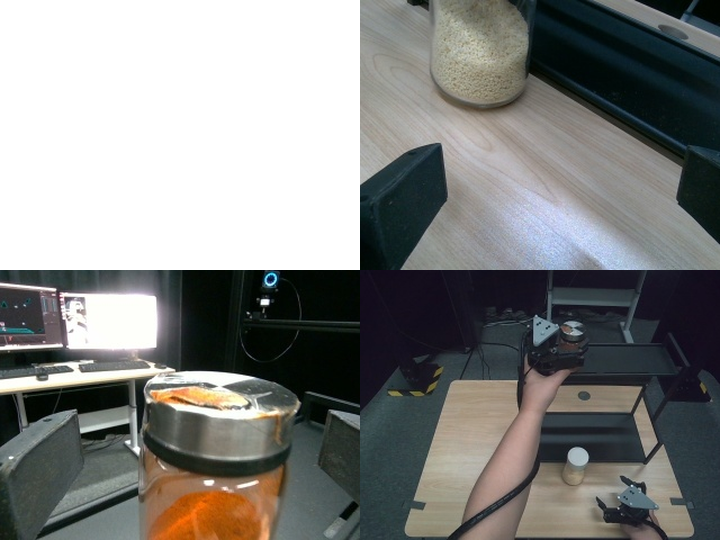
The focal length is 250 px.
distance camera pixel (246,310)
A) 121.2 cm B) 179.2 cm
A
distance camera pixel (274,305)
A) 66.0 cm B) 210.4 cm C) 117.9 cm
C
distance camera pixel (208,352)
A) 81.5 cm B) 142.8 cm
B
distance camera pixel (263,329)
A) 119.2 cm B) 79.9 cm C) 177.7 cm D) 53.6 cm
A
